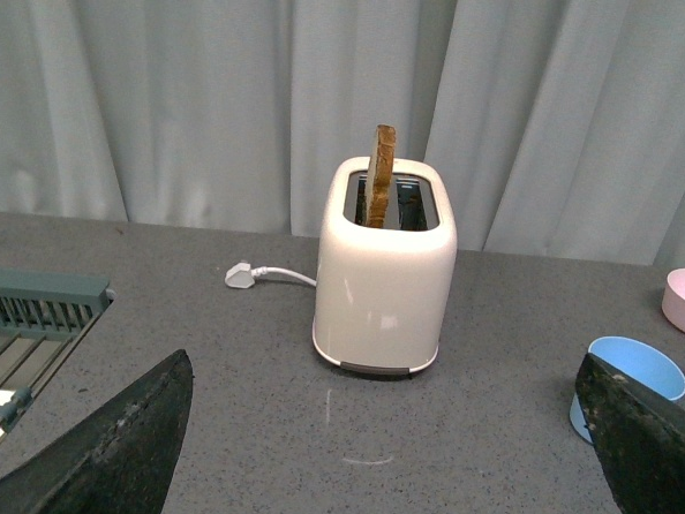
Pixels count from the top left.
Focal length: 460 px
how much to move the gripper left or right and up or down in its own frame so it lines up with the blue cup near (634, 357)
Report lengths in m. right 0.270 m, down 0.210 m
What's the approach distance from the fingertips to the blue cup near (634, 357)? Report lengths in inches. about 10.2 in
